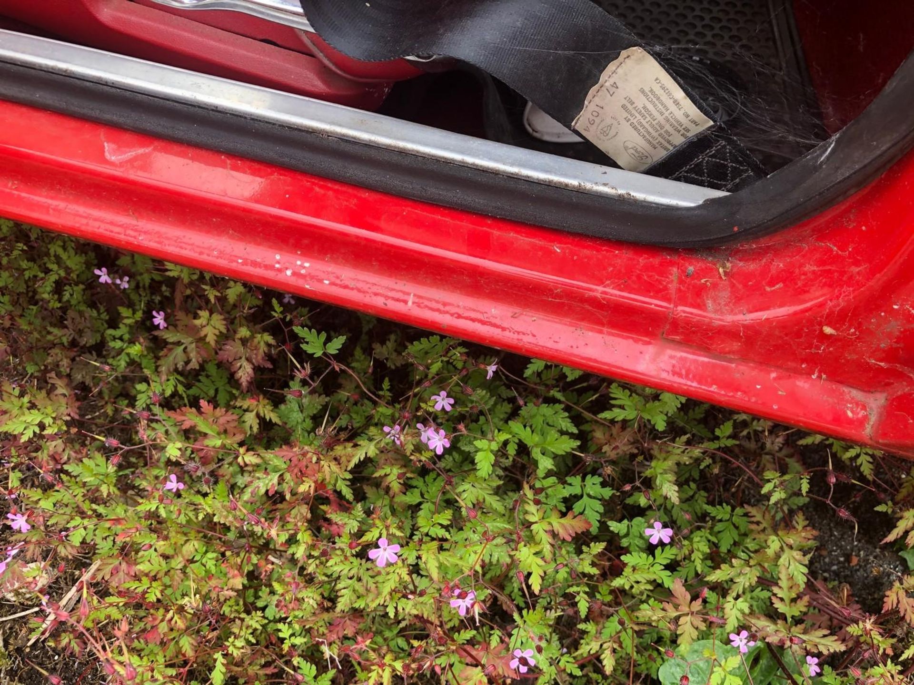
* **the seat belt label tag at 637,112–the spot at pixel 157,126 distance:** 23.0 cm
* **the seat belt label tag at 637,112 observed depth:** 42.1 cm
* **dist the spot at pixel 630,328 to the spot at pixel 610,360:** 1.7 cm
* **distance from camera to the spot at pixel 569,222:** 38.3 cm
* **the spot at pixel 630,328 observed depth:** 38.8 cm
